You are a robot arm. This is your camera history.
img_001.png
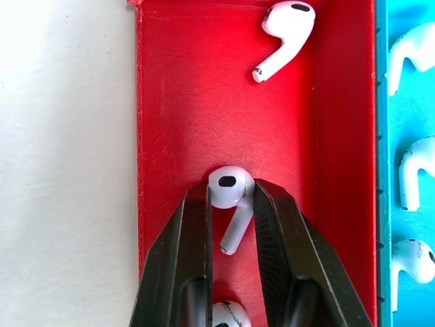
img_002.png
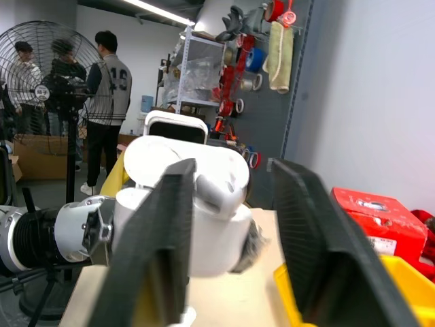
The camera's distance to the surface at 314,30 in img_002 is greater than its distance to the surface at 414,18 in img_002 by 23.3 centimetres.
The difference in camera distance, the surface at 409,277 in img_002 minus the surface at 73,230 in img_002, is 13.3 centimetres.
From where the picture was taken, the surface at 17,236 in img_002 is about 27.7 centimetres away.
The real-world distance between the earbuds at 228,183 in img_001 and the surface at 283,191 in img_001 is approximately 2.4 centimetres.
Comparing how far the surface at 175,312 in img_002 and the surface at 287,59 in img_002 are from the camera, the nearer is the surface at 175,312 in img_002.
